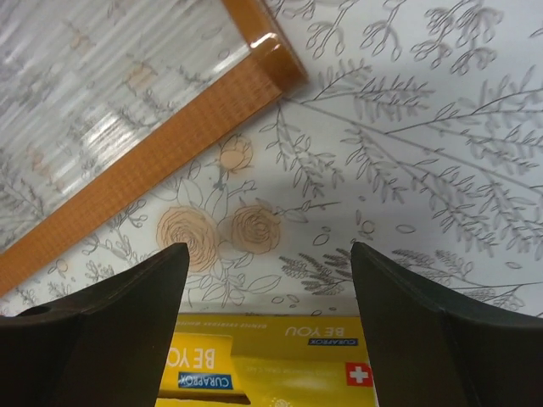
the yellow toothpaste box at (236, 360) sideways distance from gripper: Left: 1.5 centimetres
